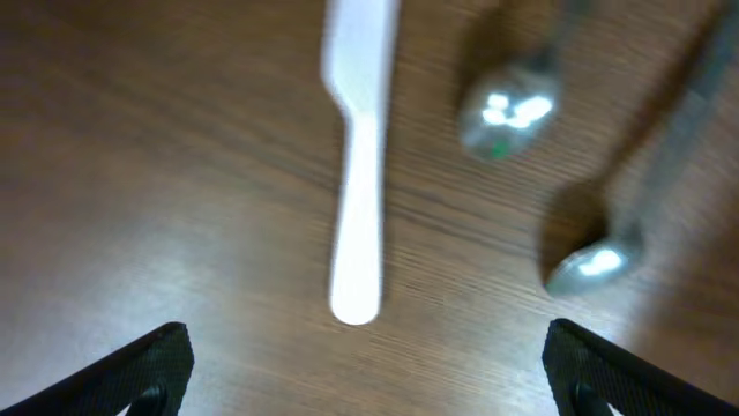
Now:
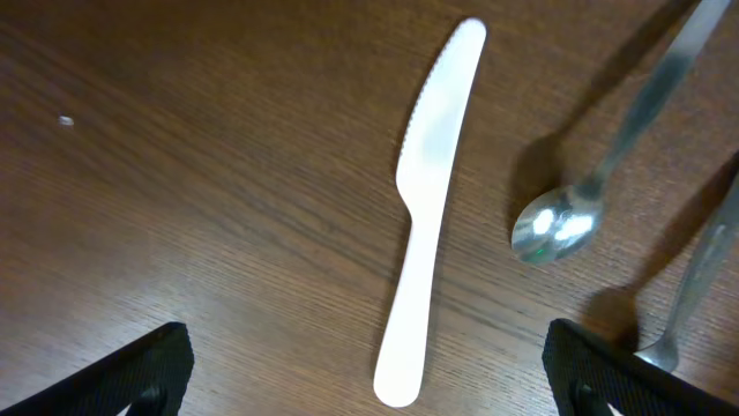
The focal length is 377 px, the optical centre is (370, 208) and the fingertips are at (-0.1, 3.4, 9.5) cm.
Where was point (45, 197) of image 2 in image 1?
out of view
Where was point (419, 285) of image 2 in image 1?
[367, 195]
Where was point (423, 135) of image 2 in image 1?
[347, 20]
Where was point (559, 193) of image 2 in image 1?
[508, 75]
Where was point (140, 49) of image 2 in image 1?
out of view
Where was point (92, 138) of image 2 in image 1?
out of view
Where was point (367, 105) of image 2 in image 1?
out of view
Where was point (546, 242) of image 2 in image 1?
[500, 134]
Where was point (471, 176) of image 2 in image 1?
[412, 63]
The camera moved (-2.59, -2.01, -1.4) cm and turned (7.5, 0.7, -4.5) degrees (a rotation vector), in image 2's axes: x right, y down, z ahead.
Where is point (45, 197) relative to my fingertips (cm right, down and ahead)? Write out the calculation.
Match in image 1: out of view, so can't triangulate
Estimated depth ≈ 18.6 cm
Right of the camera ≈ -16.3 cm
Down from the camera ≈ -0.6 cm
Offset = (right, down, depth) − fingertips = (-16.3, -0.6, 18.6) − (-0.1, 3.4, 9.5) = (-16.2, -4.0, 9.1) cm
Would closing now pinch that exact spot? no
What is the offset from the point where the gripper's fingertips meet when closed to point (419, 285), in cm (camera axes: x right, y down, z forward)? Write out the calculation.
Match in image 1: (367, 195)
Lens distortion: small
Corrected for the turn = (367, 195) rotated by (-7.5, -0.7, 4.5) degrees = (361, 244)
Parallax in x = 361 − 419 = -58 px
Pixels from centre = 361 − 370 = -9 px
Depth = (focal length × move right − pixels from centre × move ahead) ÷ parallax = (377 × (-2.59) − (-9) × (-1.4)) ÷ (-58) = (-976.43 − 12.6) ÷ (-58) = -989.03 ÷ (-58) = 17.1 cm
Right of the camera = (x − centre x) × depth ÷ focal length = (419 − 370) × 17.1 ÷ 377 = 2.2 cm
Down from the camera = (y − centre y) × depth ÷ focal length = (285 − 208) × 17.1 ÷ 377 = 3.5 cm
Offset = (right, down, depth) − fingertips = (2.2, 3.5, 17.1) − (-0.1, 3.4, 9.5) = (2.3, 0.1, 7.6) cm
Would closing now pinch that exact spot? no
